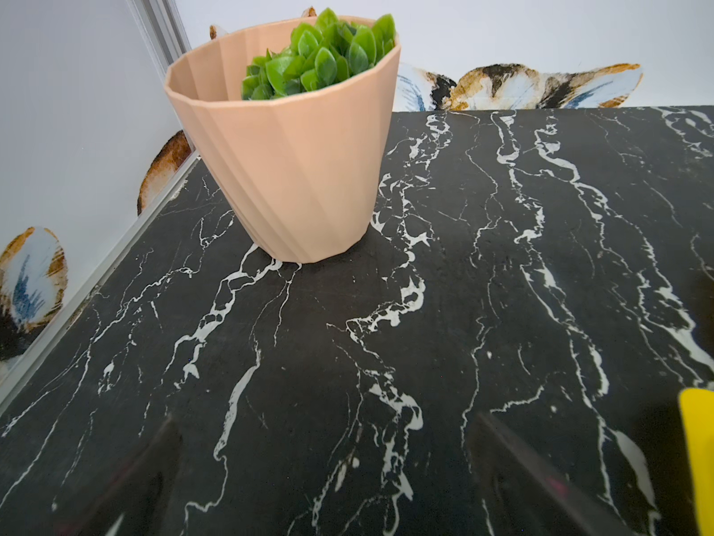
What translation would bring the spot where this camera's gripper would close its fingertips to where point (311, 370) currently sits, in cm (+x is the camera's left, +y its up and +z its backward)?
(1.9, -0.8, -8.1)

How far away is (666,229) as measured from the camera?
0.238 metres

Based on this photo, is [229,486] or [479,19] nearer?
[229,486]

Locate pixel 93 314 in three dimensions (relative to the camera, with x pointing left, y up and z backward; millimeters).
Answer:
(195, -32, -203)

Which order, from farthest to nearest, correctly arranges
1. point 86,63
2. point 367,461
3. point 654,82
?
point 654,82
point 86,63
point 367,461

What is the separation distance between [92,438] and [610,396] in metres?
0.277

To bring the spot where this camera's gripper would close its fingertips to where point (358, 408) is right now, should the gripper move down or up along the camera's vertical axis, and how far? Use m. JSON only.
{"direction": "down", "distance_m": 0.022}

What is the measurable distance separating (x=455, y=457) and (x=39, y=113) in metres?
0.384

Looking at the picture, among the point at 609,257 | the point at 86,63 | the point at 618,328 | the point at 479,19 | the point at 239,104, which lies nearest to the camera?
the point at 239,104

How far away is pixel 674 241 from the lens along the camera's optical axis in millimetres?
231

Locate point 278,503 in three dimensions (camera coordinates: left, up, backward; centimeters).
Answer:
(3.7, -10.3, -13.8)

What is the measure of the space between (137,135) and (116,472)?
37.4 centimetres

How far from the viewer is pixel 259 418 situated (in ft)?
0.526

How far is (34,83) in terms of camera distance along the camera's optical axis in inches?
8.64

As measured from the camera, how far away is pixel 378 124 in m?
0.167

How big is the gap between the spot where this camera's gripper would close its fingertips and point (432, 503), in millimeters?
79

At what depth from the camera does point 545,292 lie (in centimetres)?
20.7

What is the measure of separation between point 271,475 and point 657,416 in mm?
190

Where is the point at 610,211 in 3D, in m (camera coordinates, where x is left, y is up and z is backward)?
(-0.196, 0.041, -0.252)

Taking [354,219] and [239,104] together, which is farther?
[354,219]

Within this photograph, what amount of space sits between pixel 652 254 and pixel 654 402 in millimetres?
107

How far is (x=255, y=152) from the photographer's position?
14.0 cm

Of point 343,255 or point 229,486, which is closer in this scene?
point 229,486

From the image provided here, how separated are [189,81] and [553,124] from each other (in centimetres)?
35.3

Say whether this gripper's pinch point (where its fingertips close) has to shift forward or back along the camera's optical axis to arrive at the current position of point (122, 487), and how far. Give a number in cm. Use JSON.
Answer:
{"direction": "back", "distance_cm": 3.1}

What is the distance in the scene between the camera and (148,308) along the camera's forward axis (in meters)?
0.206

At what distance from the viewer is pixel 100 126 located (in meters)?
0.277
